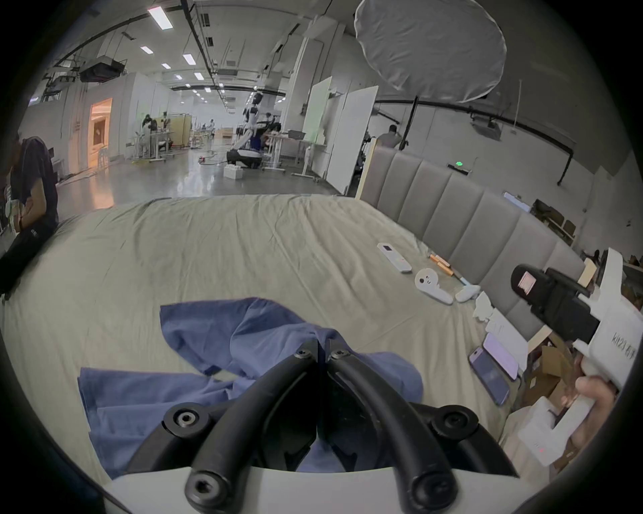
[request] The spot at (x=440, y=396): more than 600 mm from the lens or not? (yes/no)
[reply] No
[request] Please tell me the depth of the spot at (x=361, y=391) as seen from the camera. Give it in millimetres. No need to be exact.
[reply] About 62 mm
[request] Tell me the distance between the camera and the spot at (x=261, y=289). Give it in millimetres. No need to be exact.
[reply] About 371 mm
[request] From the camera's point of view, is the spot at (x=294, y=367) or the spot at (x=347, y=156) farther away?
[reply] The spot at (x=347, y=156)
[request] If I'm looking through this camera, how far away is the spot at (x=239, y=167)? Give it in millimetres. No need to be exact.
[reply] About 2589 mm
